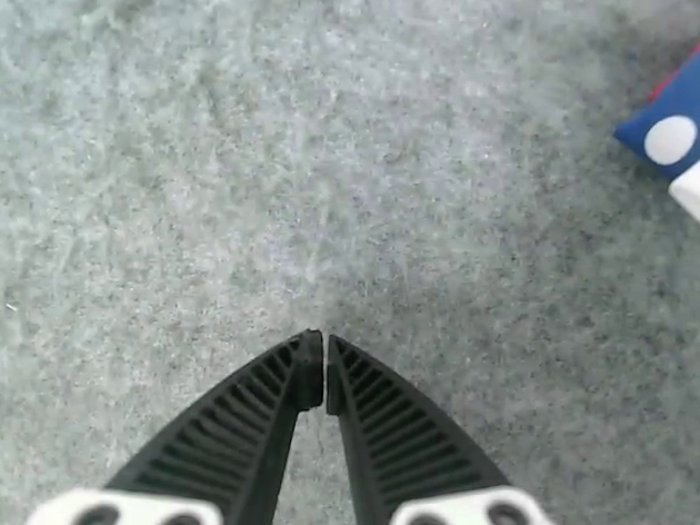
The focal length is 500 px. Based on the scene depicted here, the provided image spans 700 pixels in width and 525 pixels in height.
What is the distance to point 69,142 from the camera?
149mm

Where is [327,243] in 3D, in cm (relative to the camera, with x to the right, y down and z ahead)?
(-0.6, -0.5, 13.9)

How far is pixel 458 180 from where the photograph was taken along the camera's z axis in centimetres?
13.7

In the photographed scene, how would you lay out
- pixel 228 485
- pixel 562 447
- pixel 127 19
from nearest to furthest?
pixel 228 485 → pixel 562 447 → pixel 127 19

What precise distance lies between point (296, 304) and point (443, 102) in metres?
0.069

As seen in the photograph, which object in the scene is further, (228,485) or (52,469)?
(52,469)

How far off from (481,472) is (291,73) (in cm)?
11.4

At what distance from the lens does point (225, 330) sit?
140 mm

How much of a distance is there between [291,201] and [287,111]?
2.6 cm

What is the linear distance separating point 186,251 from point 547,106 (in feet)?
0.354

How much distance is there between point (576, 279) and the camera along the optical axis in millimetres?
132

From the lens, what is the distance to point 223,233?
5.61 inches

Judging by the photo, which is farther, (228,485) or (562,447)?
(562,447)

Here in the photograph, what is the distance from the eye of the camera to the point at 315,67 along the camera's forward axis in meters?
0.144

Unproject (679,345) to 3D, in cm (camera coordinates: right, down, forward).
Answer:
(8.5, 2.1, 12.8)

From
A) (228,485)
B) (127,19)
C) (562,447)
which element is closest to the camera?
(228,485)

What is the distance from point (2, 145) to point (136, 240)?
0.170ft

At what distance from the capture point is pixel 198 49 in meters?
0.148

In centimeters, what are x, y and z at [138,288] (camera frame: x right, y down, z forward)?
(-6.0, 0.7, 14.4)

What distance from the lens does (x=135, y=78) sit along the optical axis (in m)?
0.149

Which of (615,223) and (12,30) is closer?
(615,223)

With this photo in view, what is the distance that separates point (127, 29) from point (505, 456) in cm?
16.1

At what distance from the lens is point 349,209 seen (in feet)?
0.457
